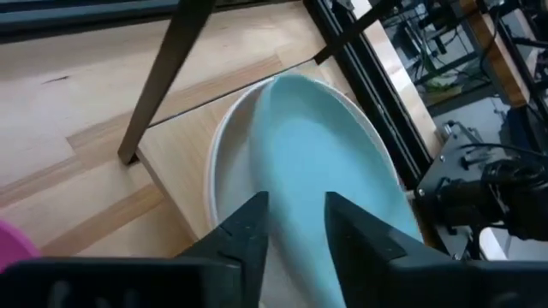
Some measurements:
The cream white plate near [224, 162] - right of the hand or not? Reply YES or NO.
NO.

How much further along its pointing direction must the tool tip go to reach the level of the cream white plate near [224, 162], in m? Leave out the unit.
0.074

